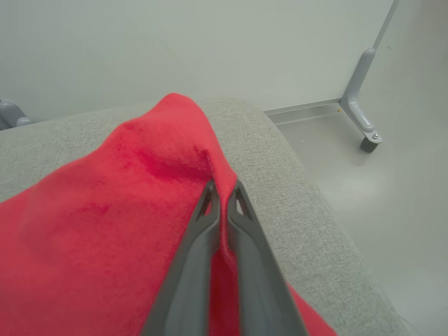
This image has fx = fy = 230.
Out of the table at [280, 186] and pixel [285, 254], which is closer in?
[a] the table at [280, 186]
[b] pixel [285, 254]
b
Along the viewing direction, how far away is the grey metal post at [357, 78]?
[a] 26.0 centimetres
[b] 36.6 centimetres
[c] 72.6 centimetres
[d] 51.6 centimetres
c
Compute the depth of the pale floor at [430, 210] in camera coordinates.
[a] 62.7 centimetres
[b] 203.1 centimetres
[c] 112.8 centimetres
a
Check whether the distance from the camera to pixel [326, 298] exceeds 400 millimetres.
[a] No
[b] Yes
a
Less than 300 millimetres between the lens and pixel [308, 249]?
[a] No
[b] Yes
b
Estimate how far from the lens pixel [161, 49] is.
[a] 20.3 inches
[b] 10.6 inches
a
